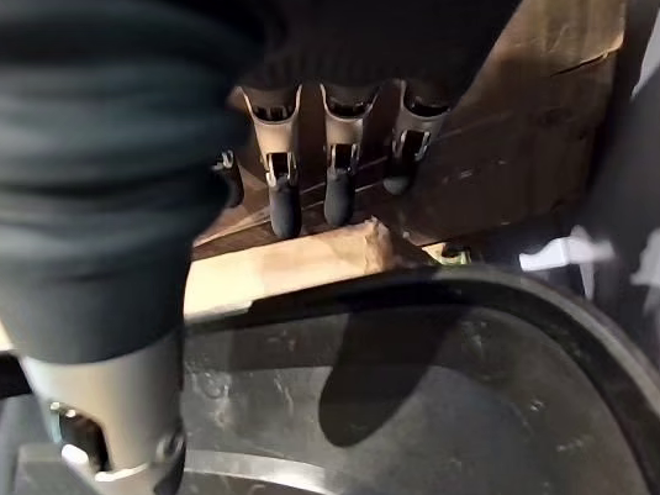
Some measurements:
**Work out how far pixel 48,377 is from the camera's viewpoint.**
About 6.3 centimetres.

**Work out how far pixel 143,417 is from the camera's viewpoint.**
About 7.4 centimetres.

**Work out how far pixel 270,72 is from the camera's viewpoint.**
About 8.2 centimetres.

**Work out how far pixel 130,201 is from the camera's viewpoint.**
About 5.1 centimetres.

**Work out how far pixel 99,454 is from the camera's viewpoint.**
About 7.4 centimetres.

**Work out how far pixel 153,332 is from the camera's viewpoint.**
About 6.5 centimetres.

